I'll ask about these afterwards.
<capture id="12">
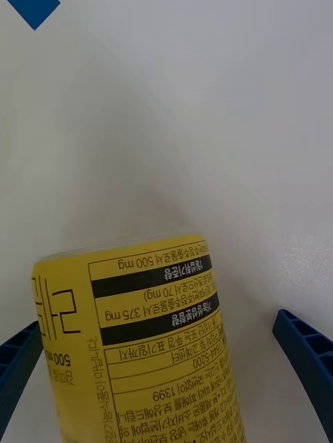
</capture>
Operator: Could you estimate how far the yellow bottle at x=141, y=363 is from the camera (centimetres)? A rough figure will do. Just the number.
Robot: 8
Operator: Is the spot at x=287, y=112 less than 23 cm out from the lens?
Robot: Yep
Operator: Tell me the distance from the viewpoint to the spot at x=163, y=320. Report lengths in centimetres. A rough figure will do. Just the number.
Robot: 9
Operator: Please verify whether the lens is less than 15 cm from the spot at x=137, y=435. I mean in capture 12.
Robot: Yep
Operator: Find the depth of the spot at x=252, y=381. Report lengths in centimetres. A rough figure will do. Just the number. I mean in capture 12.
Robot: 14
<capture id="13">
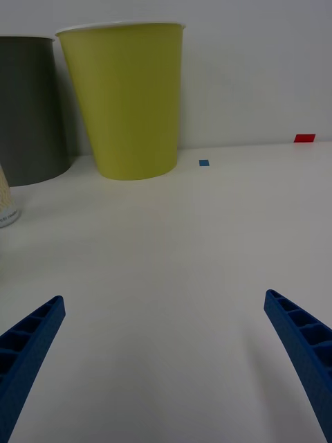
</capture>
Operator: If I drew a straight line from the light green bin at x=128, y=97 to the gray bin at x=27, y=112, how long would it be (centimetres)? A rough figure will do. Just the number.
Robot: 18
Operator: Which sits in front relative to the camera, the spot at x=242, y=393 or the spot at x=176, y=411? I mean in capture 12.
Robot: spot at x=176, y=411
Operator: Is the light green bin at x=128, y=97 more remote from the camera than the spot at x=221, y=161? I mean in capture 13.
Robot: Nope
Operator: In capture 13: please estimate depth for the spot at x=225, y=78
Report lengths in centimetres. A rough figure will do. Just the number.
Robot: 56
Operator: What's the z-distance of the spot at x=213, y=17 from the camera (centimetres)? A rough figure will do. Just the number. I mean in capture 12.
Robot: 15
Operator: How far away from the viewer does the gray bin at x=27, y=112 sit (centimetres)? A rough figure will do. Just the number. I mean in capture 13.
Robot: 45
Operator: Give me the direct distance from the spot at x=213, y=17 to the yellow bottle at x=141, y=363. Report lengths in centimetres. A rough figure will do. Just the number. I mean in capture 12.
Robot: 15
